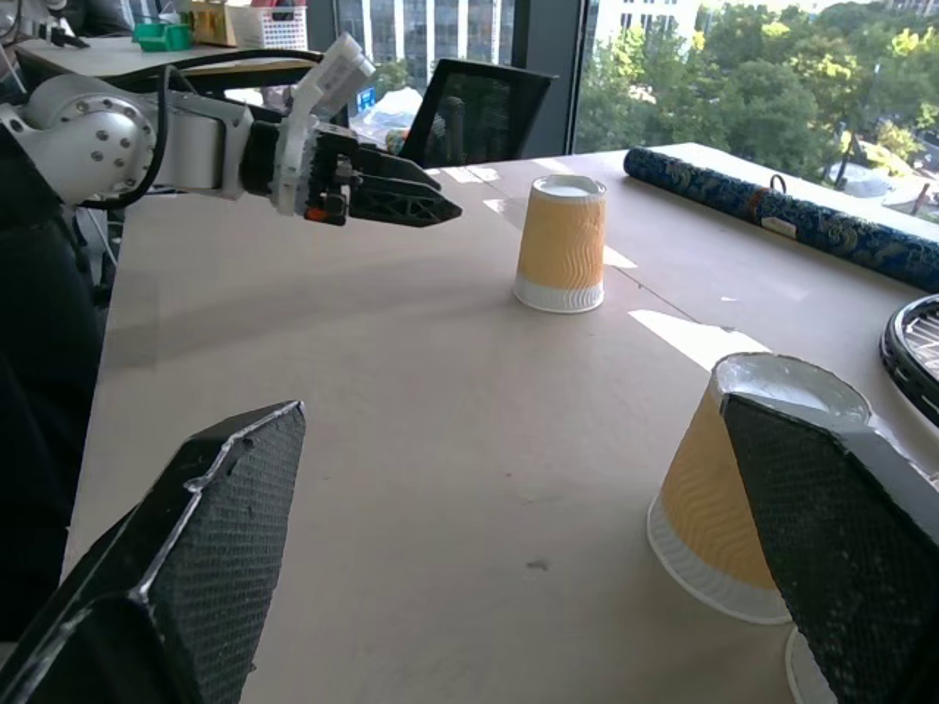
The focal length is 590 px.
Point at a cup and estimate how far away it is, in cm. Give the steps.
Pixel: (559, 279)
Endpoints: (558, 311), (560, 175)
Size in the image = √((560 - 558)² + (311 - 175)²) = 136 px
True size ≈ 9.6 cm
Distance = focal length × true size / size in the image = 590 × 9.6 / 136 = 41.6 cm
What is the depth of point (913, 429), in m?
0.319
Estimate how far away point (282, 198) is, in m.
0.373
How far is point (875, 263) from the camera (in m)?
0.494
